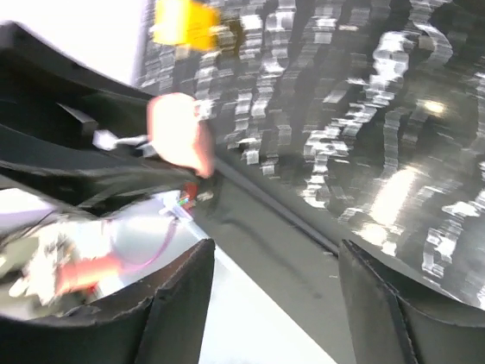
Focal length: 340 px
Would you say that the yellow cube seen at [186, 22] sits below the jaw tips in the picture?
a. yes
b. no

b.

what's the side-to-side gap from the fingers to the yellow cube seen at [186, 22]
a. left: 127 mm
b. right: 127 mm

a.

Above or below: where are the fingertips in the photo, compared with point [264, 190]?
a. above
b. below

b.

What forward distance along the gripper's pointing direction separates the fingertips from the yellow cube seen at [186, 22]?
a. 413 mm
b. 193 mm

a.

